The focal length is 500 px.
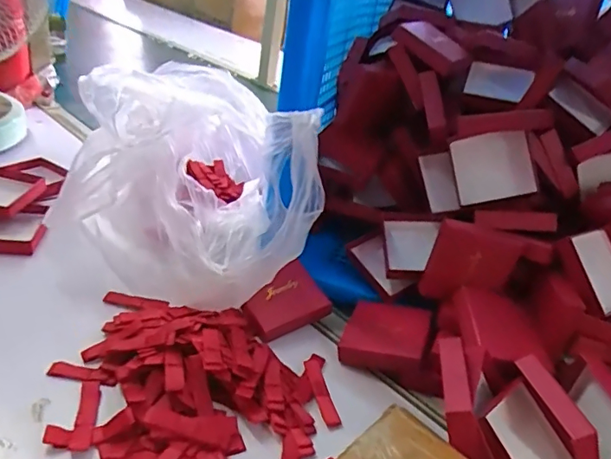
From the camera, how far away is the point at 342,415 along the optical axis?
1.587 ft

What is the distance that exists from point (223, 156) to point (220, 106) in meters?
0.23

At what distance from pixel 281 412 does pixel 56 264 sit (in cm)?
32.3

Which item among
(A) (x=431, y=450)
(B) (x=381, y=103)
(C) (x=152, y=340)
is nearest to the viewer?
(A) (x=431, y=450)

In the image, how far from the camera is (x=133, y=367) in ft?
1.52

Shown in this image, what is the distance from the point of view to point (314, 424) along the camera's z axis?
0.47 meters

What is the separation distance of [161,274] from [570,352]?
0.44m

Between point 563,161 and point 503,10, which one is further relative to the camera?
point 503,10

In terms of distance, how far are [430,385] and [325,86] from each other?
0.38 metres

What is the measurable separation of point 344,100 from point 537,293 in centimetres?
34.8

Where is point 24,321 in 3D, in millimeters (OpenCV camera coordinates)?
(-305, 100, 544)

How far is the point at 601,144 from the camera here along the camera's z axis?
0.62 metres

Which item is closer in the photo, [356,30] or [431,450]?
[431,450]

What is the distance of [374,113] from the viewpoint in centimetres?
68.1

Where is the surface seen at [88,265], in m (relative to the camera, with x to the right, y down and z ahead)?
(-0.254, 0.042, 0.587)

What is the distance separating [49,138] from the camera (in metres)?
0.98

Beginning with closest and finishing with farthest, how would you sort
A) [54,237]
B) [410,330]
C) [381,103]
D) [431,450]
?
[431,450], [410,330], [54,237], [381,103]

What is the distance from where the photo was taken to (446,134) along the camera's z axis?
2.076ft

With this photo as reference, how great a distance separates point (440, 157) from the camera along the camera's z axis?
0.65m

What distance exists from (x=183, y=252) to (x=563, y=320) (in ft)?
1.32

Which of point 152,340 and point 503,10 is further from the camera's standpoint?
point 503,10

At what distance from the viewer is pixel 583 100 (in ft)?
2.23

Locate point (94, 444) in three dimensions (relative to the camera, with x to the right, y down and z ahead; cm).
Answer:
(-17.5, 17.9, 41.7)
